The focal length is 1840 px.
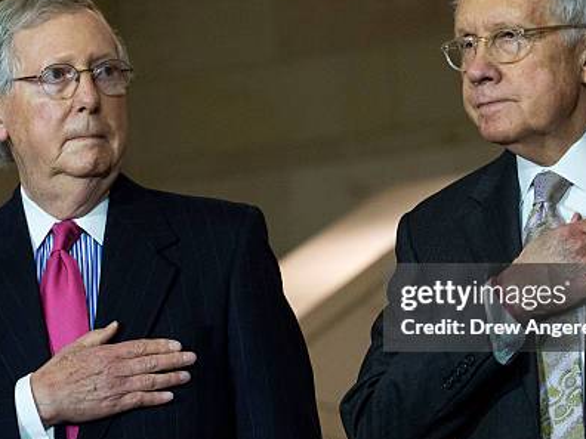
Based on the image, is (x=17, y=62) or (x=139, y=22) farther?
(x=139, y=22)

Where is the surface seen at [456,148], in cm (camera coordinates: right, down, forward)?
(80, -35, 906)

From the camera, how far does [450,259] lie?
139 inches

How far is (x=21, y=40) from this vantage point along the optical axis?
148 inches

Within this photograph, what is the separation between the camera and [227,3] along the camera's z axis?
31.4 feet

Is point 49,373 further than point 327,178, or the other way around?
point 327,178

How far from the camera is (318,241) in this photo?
22.5 feet

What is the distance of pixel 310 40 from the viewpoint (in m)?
9.42

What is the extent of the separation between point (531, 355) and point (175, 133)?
6316 mm

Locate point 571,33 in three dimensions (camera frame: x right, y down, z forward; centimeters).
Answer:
(54, -36, 357)

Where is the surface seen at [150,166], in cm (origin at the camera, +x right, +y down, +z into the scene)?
(-74, -28, 956)

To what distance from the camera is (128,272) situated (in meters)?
3.64

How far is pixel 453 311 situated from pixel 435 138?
18.9ft

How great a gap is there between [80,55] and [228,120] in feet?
19.1

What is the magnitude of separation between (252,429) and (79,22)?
2.96 ft

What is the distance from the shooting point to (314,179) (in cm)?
933

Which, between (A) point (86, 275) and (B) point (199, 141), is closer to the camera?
(A) point (86, 275)

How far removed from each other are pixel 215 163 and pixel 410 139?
3.43ft

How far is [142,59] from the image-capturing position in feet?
31.6

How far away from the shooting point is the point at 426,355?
133 inches

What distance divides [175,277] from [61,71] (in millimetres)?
477
